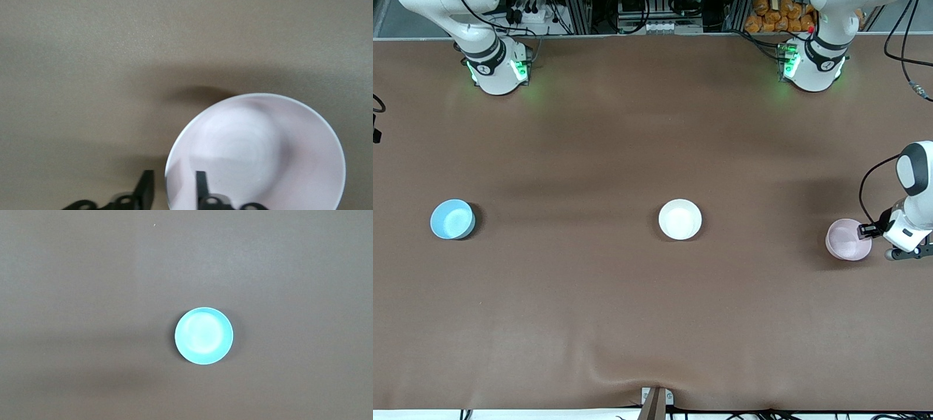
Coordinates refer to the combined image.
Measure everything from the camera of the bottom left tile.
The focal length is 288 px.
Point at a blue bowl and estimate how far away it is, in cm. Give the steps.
Location: (203, 336)
Edge pixels: (174, 336), (233, 336)
Apparent size = 233 − 174 = 59 px
Actual size ≈ 12.5 cm
Distance from the camera = focal length × actual size / apparent size = 288 × 12.5 / 59 = 61.0 cm
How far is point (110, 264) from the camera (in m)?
0.620
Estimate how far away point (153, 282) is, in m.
0.624
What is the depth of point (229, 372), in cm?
65.1
